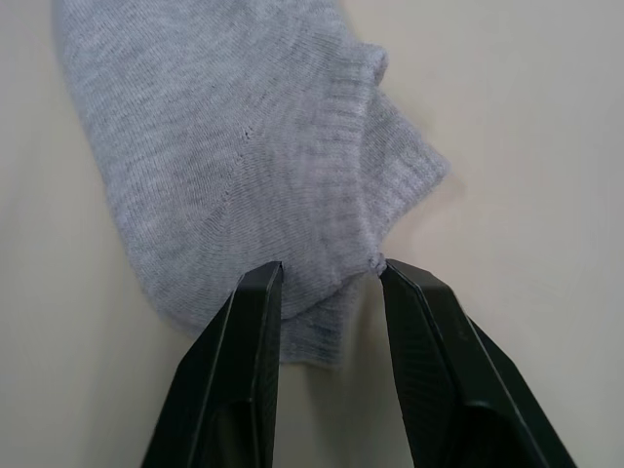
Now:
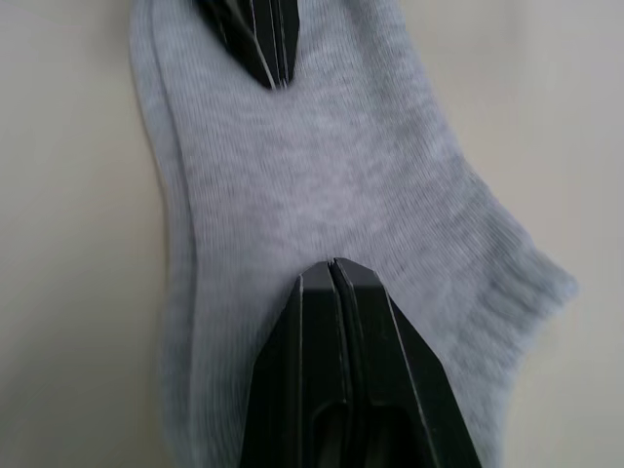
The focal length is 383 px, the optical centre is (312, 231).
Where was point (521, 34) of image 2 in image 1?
out of view
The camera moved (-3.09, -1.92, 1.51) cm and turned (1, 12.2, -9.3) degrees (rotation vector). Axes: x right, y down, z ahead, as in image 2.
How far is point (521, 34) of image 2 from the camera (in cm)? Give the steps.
In image 1: out of view, so can't triangulate
Depth ≈ 14.1 cm
